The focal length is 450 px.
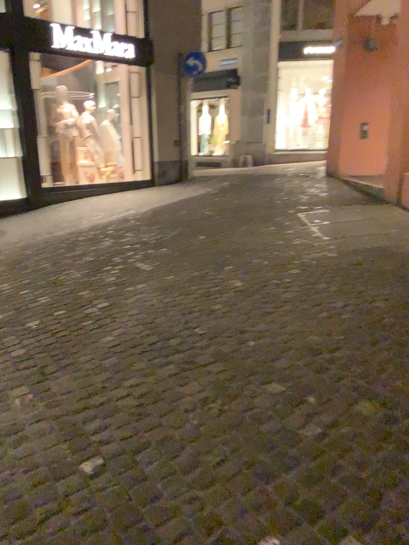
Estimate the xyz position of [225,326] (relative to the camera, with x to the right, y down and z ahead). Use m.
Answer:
(0.15, 0.39, 3.00)

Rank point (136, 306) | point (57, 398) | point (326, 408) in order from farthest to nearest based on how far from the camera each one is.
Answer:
point (136, 306), point (57, 398), point (326, 408)

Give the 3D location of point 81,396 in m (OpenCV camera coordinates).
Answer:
(-0.64, 0.68, 2.35)

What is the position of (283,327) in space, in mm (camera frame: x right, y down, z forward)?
(508, 392, 2875)

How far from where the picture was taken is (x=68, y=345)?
2.96m

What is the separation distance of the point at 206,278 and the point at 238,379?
164cm

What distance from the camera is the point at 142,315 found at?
3.31 m

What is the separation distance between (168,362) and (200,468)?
0.89 m

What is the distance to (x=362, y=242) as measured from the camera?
4.54 meters

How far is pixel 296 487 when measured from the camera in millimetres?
1643

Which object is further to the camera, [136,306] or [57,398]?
[136,306]

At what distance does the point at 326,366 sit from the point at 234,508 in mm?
1025

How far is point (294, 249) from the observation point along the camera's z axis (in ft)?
14.8

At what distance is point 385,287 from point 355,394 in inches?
57.8

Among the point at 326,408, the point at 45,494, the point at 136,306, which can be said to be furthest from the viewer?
the point at 136,306

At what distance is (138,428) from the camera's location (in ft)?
6.75

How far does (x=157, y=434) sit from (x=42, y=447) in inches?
20.2

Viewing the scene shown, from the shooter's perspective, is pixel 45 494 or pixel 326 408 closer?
pixel 45 494

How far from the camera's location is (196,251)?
15.7 ft

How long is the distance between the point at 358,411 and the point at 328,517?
23.9 inches

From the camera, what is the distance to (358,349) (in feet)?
8.30

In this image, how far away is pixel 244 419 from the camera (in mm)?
2043
